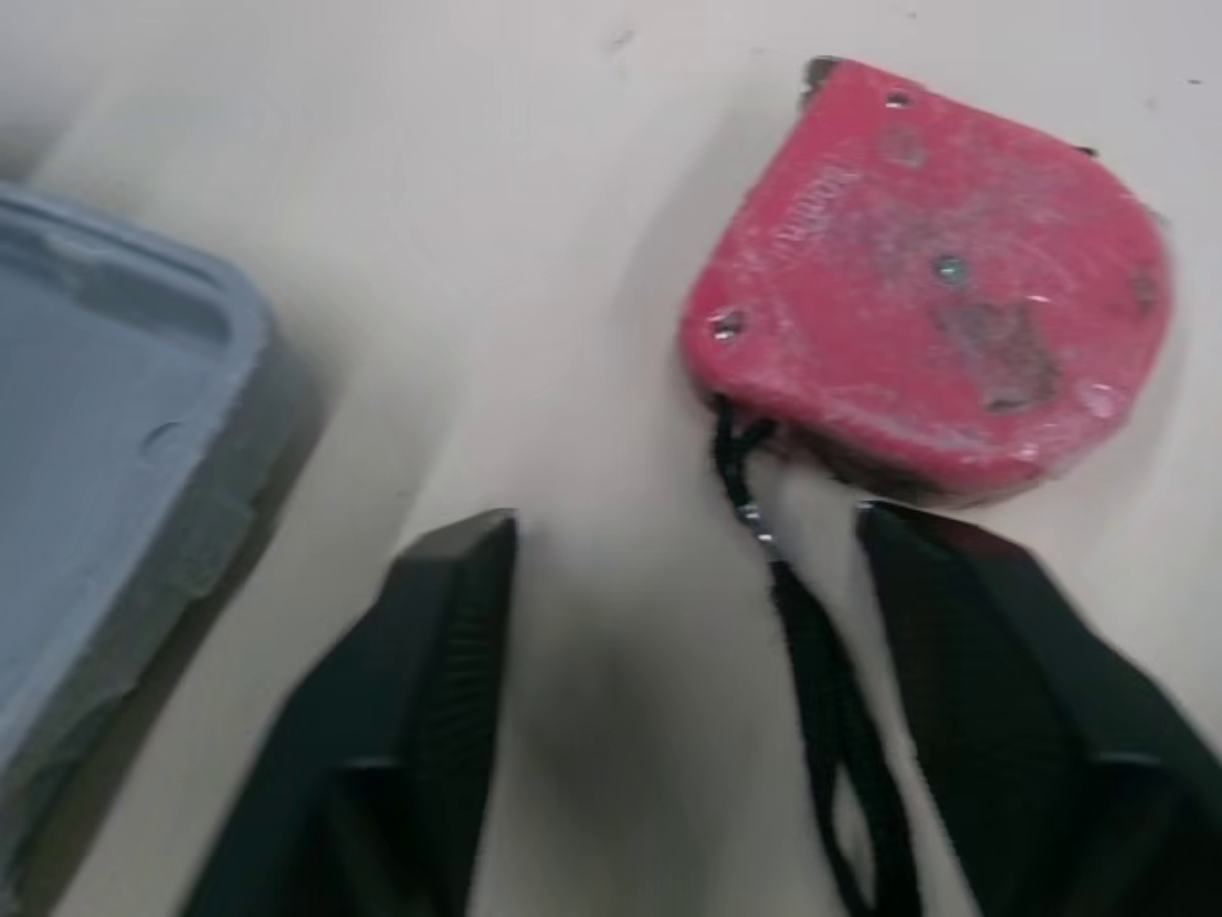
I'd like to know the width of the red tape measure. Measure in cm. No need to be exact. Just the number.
6

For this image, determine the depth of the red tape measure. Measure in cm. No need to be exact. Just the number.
10

